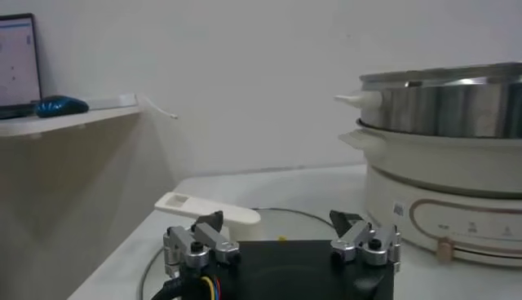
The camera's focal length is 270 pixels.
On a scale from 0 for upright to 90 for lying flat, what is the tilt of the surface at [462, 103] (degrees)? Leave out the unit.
4
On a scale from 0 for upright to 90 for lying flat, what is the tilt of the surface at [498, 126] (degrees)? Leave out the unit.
8
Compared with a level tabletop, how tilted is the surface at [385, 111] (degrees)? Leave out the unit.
88
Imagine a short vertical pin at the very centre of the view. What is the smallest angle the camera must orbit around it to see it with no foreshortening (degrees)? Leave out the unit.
13
